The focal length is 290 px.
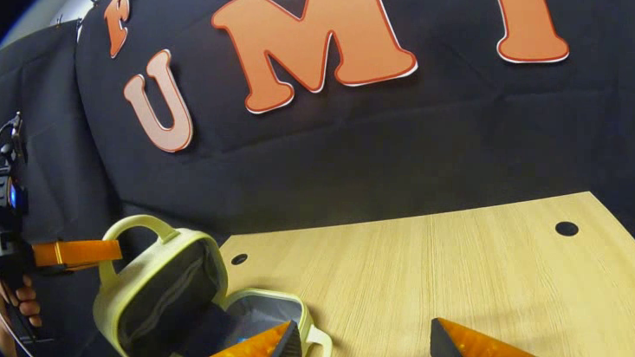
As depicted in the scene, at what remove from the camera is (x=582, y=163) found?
0.404 meters

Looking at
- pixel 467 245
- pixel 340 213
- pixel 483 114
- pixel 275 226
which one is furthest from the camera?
pixel 275 226

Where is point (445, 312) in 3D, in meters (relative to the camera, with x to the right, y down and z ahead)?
(0.198, 0.240, 0.358)

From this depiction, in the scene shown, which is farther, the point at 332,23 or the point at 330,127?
the point at 330,127

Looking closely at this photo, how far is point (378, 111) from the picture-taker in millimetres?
498

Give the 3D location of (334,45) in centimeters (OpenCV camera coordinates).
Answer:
(2.1, -26.9, 44.3)

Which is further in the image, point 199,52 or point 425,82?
point 199,52

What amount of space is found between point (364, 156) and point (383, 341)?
0.400 meters

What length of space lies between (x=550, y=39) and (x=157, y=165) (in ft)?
3.323

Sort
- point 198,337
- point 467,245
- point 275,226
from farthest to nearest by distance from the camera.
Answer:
point 275,226
point 467,245
point 198,337

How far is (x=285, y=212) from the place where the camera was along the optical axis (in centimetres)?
72.4

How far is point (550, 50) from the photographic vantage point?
31.6 cm

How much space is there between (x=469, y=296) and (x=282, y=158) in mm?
491

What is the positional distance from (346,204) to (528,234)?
1.394 ft

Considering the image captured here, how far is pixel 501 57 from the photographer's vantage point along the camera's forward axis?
14.37 inches

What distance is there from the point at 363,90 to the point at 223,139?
0.346 m

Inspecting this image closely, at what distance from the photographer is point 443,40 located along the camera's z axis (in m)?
0.384

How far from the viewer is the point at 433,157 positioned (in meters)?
0.524

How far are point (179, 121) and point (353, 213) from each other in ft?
1.699

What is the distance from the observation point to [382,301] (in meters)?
0.432

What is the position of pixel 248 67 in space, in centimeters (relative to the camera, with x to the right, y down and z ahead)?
(-14.6, -25.5, 51.0)

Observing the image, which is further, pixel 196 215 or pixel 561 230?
pixel 196 215

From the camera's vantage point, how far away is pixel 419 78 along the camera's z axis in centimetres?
43.8
